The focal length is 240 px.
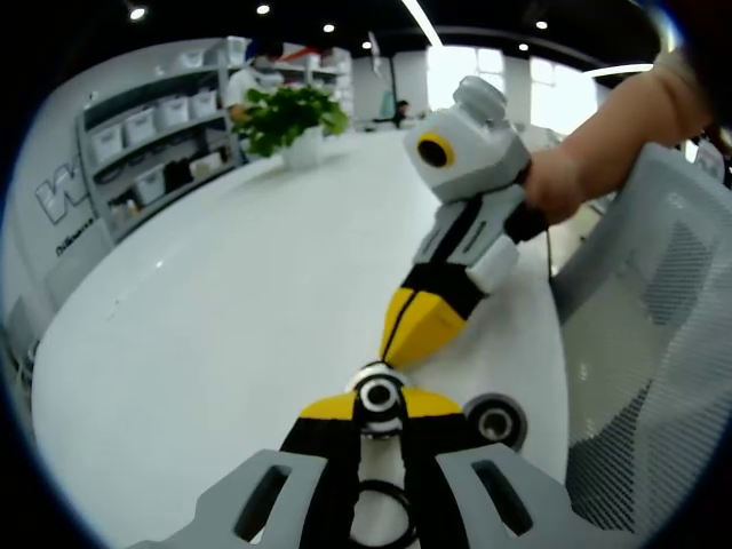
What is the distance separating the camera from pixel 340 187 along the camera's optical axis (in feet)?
1.526

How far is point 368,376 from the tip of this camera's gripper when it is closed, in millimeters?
18

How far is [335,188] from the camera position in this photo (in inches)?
18.23

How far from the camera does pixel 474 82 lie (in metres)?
0.109

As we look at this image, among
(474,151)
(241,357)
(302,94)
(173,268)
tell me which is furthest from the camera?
(302,94)

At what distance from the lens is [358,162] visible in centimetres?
63.8

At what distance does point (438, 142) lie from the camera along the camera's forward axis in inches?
5.24

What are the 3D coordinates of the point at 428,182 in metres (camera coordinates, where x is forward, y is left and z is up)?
(0.171, -0.041, 0.075)

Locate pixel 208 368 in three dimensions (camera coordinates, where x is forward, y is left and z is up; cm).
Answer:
(15.9, 13.7, -7.2)

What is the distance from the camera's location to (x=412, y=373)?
151mm

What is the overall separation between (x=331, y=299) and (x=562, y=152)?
238mm

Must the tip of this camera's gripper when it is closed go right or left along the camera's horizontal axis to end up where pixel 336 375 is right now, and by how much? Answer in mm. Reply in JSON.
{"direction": "left", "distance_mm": 29}

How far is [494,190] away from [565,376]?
5.66 inches

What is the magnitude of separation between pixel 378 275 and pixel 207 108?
90.91 inches

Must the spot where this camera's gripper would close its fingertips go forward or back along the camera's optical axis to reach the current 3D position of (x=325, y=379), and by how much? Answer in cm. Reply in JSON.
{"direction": "forward", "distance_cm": 3.7}

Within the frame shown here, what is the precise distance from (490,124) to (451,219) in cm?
7.6

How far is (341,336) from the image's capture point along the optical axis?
0.180 meters

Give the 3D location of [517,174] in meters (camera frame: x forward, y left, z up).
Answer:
(0.137, -0.100, 0.075)

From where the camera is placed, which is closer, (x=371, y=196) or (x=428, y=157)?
(x=428, y=157)

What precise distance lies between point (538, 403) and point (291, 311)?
0.679 ft

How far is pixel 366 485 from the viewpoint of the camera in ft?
0.314

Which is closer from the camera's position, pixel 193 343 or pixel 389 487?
pixel 389 487

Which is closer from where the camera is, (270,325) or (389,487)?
(389,487)

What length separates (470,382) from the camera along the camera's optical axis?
0.140 m

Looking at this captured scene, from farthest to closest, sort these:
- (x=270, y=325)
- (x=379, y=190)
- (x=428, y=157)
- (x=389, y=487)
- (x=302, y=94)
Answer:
1. (x=302, y=94)
2. (x=379, y=190)
3. (x=270, y=325)
4. (x=428, y=157)
5. (x=389, y=487)

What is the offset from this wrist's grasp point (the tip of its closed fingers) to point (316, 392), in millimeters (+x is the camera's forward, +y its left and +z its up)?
(29, 41, -14)

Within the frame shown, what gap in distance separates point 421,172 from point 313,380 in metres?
0.167
